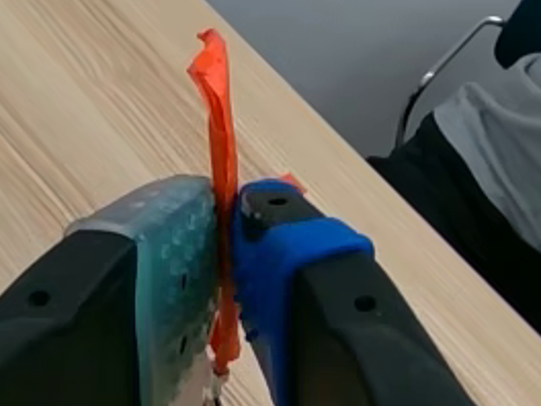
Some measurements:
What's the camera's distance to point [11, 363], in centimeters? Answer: I'd estimate 7.6 cm.
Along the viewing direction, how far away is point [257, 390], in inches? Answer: 18.1 in, roughly.
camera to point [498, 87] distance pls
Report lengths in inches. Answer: 33.9 in.
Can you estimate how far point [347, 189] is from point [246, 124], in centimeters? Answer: roughly 8.8 cm
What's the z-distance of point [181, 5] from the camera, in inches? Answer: Its depth is about 25.7 in.
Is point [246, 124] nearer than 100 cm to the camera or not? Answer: Yes.
